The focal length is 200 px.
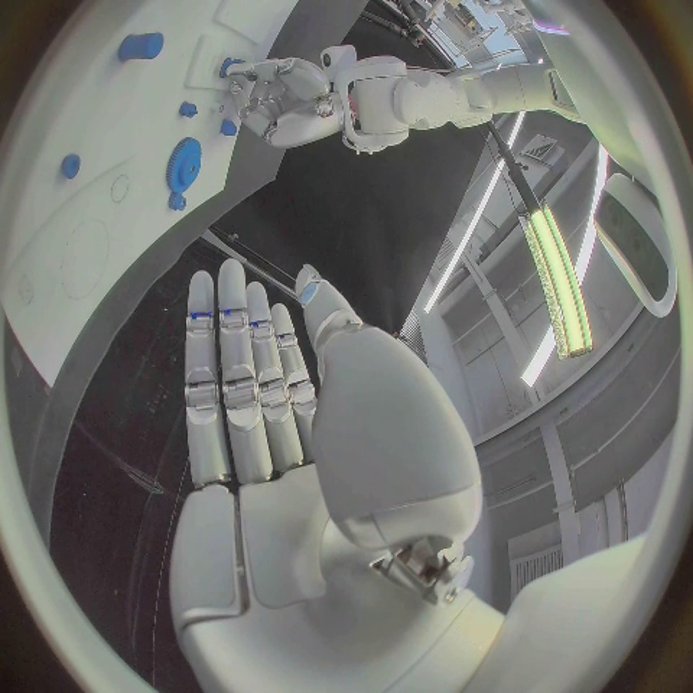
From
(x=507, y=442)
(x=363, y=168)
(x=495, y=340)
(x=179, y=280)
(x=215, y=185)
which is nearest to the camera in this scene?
(x=215, y=185)

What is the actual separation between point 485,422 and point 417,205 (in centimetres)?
224.9

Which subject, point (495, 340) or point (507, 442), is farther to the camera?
point (495, 340)

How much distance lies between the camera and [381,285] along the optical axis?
1282 millimetres

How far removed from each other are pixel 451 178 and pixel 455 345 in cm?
217.6

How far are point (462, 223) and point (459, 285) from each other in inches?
38.04

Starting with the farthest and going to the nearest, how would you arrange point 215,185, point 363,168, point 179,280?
1. point 363,168
2. point 179,280
3. point 215,185

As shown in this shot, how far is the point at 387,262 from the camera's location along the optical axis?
1226 mm

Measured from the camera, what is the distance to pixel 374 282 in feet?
4.16

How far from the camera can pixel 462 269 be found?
2725 millimetres

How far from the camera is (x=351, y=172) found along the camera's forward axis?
38.45 inches

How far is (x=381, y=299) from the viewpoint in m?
1.32

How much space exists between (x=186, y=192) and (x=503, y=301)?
2.96 meters

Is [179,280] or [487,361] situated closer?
[179,280]

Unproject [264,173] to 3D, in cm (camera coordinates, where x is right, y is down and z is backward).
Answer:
(-23.9, -43.8, -50.2)

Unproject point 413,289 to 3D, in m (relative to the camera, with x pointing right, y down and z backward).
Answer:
(0.528, -0.325, -1.324)

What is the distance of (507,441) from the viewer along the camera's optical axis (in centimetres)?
136.6

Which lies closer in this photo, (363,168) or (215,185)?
(215,185)

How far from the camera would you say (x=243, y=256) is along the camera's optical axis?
0.90 meters

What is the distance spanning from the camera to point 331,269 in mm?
1192

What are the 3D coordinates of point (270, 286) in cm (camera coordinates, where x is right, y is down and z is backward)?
(-32.7, -22.4, -86.9)

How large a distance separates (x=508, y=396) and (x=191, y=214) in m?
2.94

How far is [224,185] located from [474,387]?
3.00 m
